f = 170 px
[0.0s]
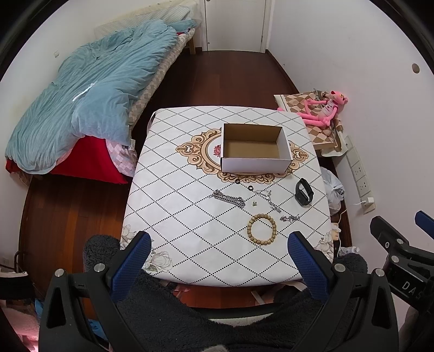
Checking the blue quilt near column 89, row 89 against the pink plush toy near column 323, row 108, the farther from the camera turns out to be the pink plush toy.
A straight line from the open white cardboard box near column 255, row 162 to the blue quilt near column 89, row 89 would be 67.0 centimeters long.
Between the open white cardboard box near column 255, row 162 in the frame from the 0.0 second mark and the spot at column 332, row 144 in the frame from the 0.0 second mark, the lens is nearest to the open white cardboard box near column 255, row 162 in the frame from the 0.0 second mark.
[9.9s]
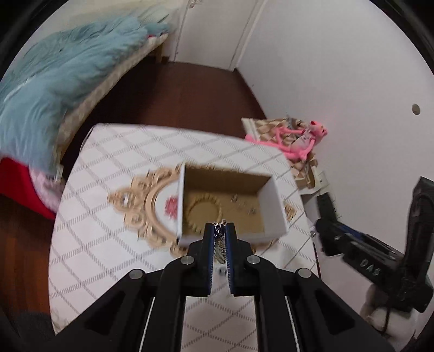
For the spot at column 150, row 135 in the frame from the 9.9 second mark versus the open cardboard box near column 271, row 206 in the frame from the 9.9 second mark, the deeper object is the spot at column 150, row 135 in the frame from the 9.9 second mark.
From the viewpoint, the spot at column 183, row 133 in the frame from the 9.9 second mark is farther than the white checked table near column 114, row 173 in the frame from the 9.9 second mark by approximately 11.1 centimeters.
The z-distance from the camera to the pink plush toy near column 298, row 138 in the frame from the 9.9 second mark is 80.5 centimeters.
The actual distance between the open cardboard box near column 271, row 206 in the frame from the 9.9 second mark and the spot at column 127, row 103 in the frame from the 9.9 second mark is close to 129.5 centimeters.
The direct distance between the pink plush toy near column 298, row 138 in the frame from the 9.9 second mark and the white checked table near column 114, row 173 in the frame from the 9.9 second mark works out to 85.6 centimeters.
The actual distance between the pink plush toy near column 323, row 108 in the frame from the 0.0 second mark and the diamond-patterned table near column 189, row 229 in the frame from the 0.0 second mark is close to 97.3 centimeters.
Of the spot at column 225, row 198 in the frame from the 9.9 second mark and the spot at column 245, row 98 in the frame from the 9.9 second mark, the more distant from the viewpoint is the spot at column 245, row 98 in the frame from the 9.9 second mark.
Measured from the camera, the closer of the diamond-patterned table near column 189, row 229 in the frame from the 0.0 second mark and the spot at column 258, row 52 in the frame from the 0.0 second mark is the diamond-patterned table near column 189, row 229 in the frame from the 0.0 second mark.
